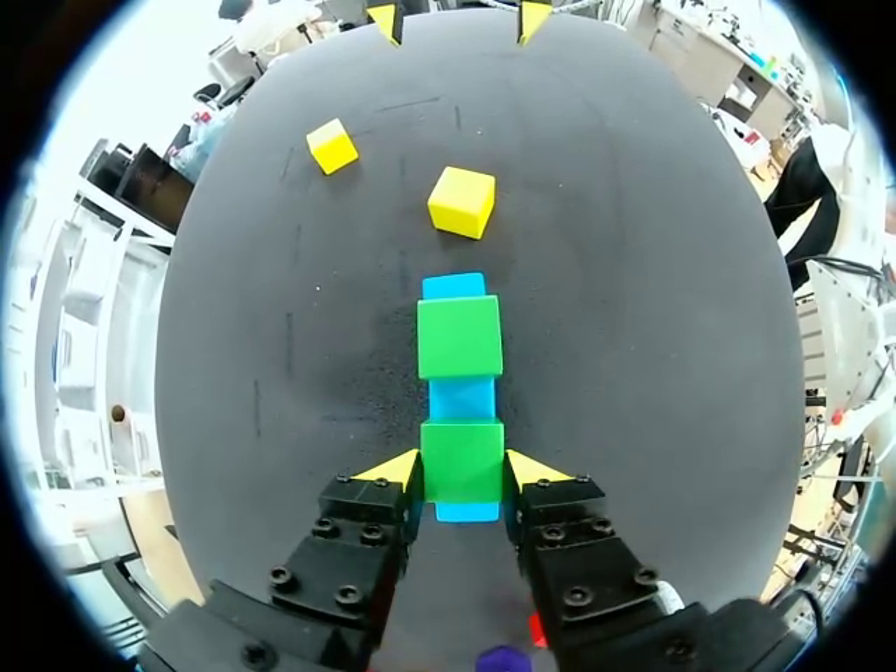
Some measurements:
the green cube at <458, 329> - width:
3.0 cm
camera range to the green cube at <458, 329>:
10.8 cm
